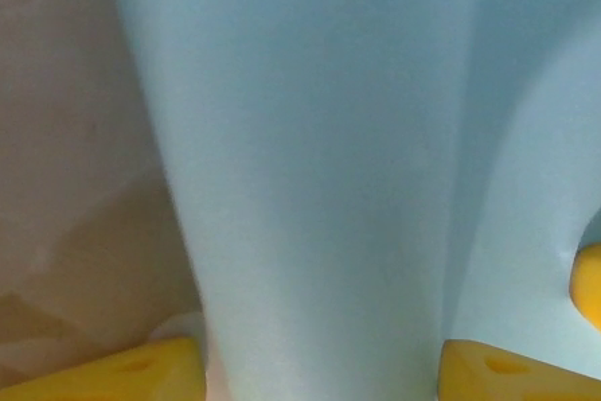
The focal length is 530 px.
(1) In the direction the gripper is pointing, how far off is the cyan sheet at (393,42)?
Solution: 14 millimetres
(2) To line the hand up with the cyan sheet at (393,42), how far left or right, and how far up or down?
Solution: Right by 12 millimetres / up by 54 millimetres
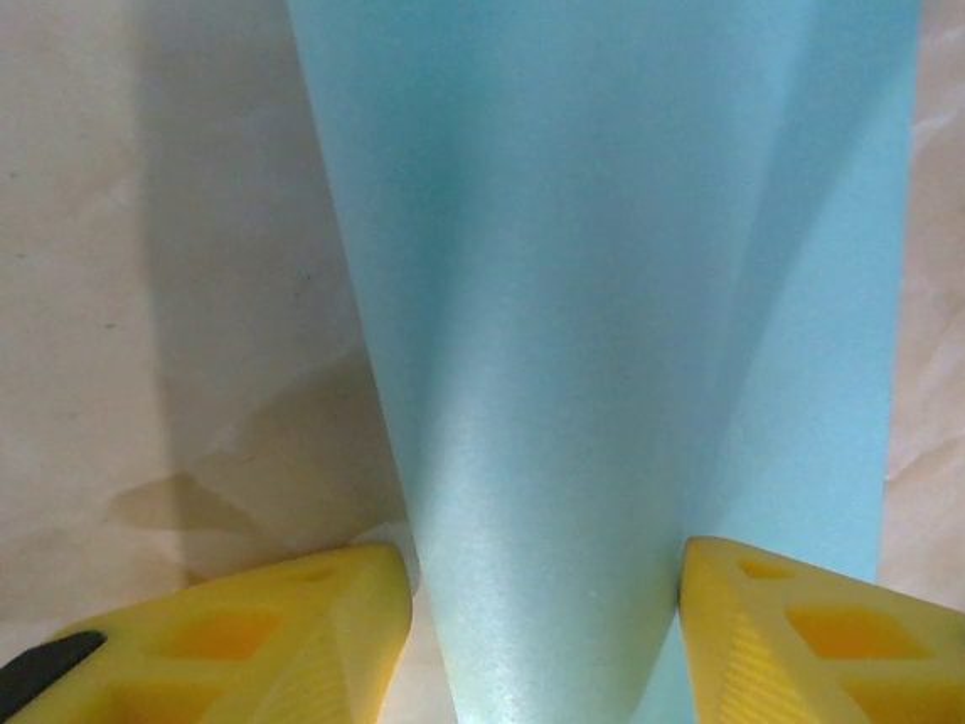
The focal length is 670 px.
(3) In the direction the gripper is pointing, how far off is the cyan sheet at (615,135)?
Solution: 15 millimetres
(4) To line the hand up with the cyan sheet at (615,135), how far left or right, and how far up or down?
Solution: Right by 10 millimetres / up by 57 millimetres
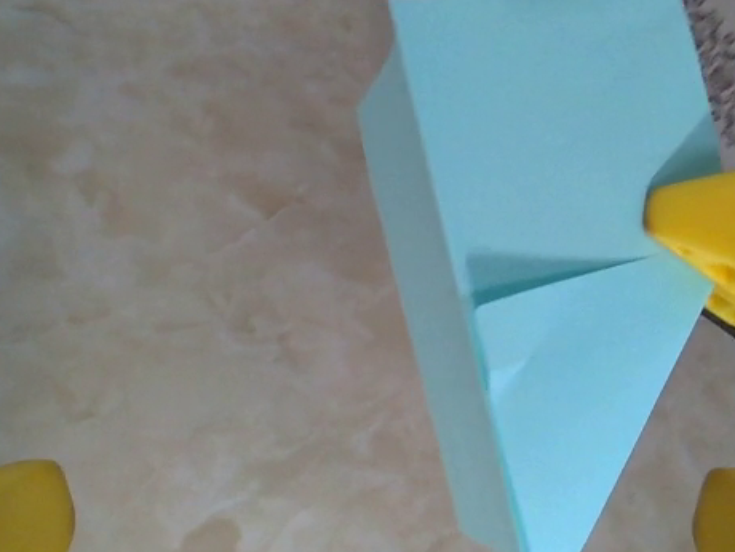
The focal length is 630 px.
(5) In the direction the gripper is pointing, how far off is the paper at (528,109)?
Solution: 131 millimetres
(6) To line the hand up with the paper at (528,109), how far left or right, and how far up or down?
Solution: Right by 46 millimetres / up by 30 millimetres
